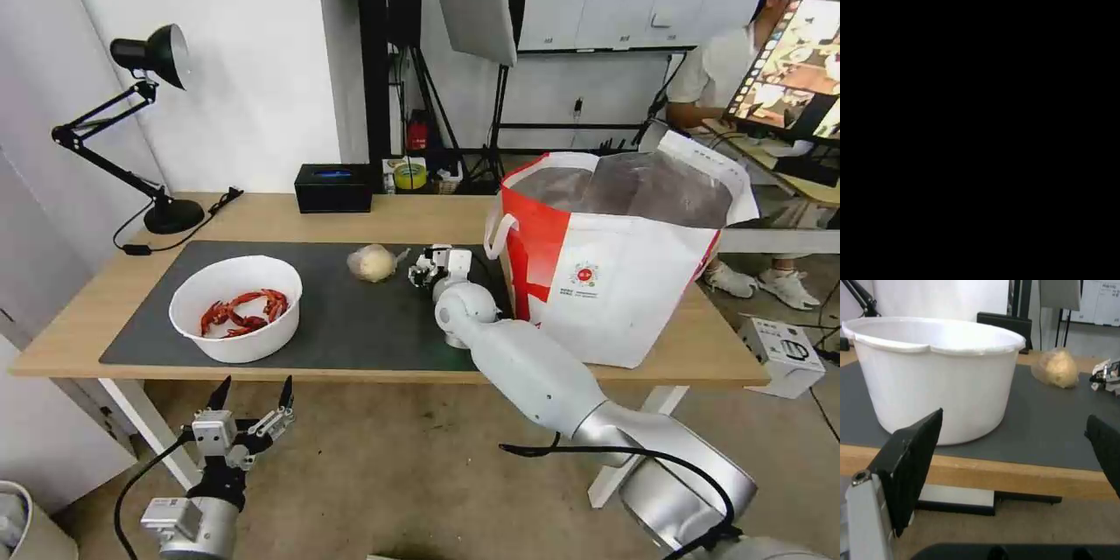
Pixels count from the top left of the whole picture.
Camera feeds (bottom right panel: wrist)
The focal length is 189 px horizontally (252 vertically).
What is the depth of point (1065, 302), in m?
1.779
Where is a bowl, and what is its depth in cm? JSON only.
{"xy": [930, 376], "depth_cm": 18.3}
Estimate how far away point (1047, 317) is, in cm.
287.3
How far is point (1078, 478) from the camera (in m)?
0.216
